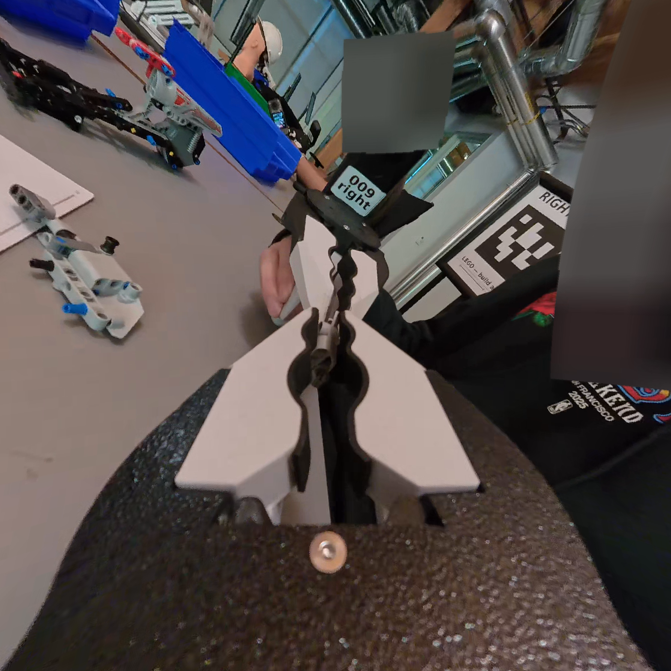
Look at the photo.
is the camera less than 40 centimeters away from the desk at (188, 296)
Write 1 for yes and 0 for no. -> 1
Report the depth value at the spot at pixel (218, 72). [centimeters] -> About 60.9 centimeters
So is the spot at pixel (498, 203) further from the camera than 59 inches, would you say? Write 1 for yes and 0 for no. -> 1
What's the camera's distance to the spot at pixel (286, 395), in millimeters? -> About 86 millimeters
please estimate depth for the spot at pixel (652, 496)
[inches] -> About 7.3 inches
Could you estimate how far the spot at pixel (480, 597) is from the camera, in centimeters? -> About 4.4 centimeters
